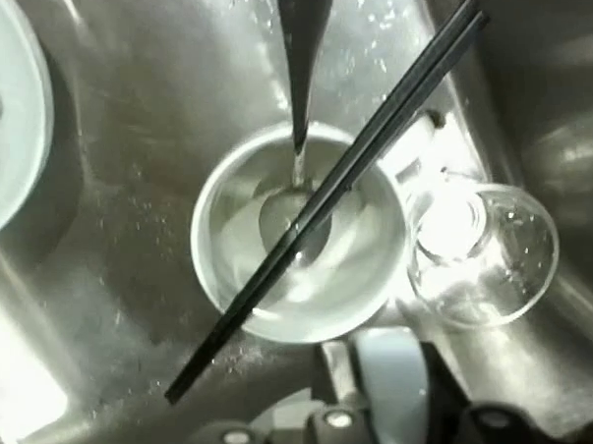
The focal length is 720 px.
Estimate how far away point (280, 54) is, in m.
0.406
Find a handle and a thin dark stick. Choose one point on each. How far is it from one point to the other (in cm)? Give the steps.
Handle: pixel (300, 32), depth ≈ 29.1 cm
Thin dark stick: pixel (448, 45), depth ≈ 31.9 cm
Gap in the image plane ≈ 6.8 cm
Depth gap = 31.9 - 29.1 = 2.8 cm
Distance = sqrt(gap in the image plane^2 + depth gap^2) = sqrt(6.8^2 + 2.8^2) = 7.4 cm
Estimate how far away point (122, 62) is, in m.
0.409
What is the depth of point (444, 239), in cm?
43.1
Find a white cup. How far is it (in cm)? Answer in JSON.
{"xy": [330, 293], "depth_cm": 40.8}
